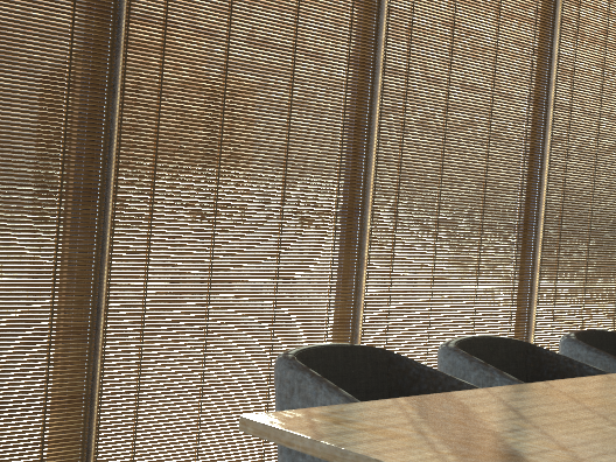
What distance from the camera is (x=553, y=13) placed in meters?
5.92

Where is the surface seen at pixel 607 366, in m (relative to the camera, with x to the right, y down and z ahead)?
(1.33, 0.61, 4.62)

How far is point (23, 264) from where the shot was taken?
3.74 metres

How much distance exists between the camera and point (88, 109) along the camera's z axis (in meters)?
3.97

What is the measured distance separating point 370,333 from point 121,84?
1826mm

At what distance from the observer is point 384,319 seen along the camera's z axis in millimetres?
5116

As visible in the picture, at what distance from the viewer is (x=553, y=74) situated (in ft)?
19.7

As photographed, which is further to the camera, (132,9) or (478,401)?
(132,9)

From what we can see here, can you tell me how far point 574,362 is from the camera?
14.5 feet

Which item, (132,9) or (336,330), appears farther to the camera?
(336,330)

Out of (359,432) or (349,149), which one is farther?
(349,149)

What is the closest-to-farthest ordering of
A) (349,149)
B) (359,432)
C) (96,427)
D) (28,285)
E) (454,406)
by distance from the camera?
(359,432) → (454,406) → (28,285) → (96,427) → (349,149)

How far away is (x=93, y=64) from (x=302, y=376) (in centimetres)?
142

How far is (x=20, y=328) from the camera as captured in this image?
3755 millimetres

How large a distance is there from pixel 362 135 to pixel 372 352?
1358 mm

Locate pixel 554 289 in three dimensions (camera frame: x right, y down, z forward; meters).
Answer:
(1.46, 0.35, 6.14)

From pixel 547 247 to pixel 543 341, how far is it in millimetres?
550

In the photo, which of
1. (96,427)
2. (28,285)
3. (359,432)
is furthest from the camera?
(96,427)

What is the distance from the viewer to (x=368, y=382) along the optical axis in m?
3.88

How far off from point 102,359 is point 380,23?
2.12m

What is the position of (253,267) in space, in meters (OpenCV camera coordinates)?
(-0.24, 0.16, 4.50)

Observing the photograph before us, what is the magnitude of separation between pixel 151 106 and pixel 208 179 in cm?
41

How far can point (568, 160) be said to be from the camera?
614cm
